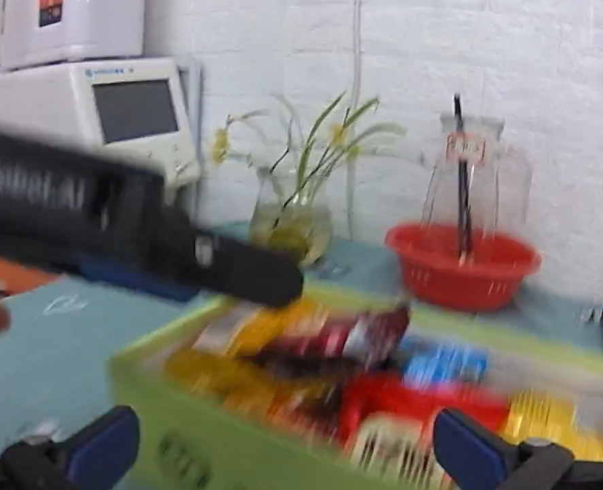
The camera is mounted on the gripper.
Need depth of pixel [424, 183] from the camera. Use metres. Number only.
0.685
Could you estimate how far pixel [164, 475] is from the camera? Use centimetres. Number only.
25.5
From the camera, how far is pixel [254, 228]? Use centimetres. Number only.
66.8
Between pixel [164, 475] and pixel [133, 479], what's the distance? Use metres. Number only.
0.038
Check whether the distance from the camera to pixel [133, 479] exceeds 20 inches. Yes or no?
No
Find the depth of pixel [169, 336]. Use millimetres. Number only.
288
